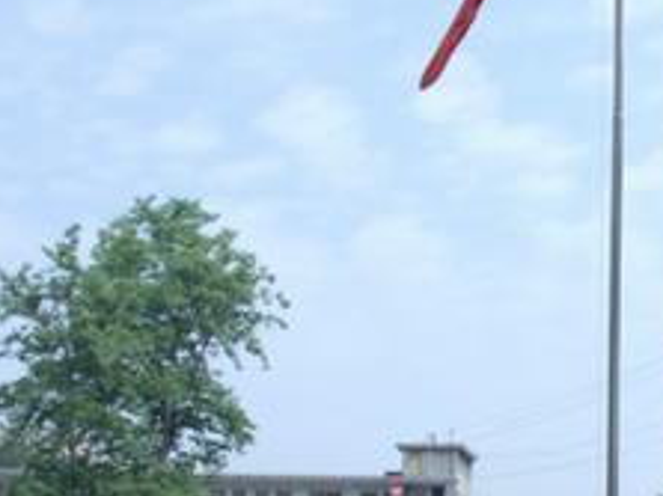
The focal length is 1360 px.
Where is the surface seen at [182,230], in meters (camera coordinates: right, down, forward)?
(-4.23, -0.47, 40.89)

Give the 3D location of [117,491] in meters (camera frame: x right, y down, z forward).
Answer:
(-5.59, 6.47, 36.83)

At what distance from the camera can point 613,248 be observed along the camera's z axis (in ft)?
37.2

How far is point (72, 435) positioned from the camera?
37532mm

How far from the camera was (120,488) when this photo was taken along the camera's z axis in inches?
1450

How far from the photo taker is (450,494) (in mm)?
59301

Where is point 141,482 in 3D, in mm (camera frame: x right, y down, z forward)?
(-5053, 6342, 37393)

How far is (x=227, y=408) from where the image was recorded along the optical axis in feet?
132

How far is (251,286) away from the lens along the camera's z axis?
136ft

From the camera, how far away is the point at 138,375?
1501 inches

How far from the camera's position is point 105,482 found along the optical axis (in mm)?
37162

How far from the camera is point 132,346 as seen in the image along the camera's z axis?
37.6m
